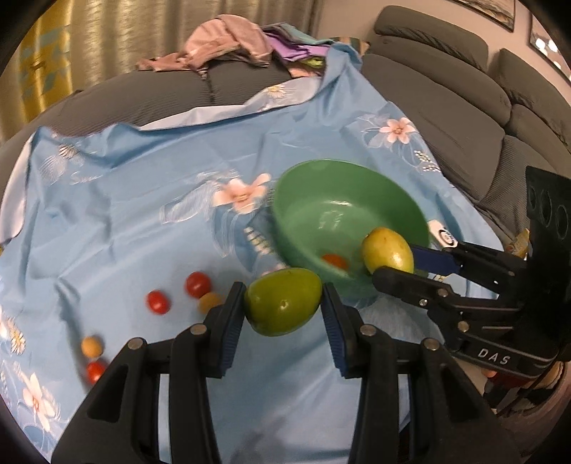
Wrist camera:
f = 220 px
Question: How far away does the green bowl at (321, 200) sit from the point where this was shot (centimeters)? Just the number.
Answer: 33.8

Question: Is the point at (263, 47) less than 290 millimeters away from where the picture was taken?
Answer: no

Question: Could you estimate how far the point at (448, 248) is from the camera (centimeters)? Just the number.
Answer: 14.0

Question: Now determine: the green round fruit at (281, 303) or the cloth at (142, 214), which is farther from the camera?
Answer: cloth

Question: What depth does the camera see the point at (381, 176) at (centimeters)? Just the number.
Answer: 30.6

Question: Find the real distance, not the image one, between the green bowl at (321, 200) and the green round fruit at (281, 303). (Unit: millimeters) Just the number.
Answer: 261

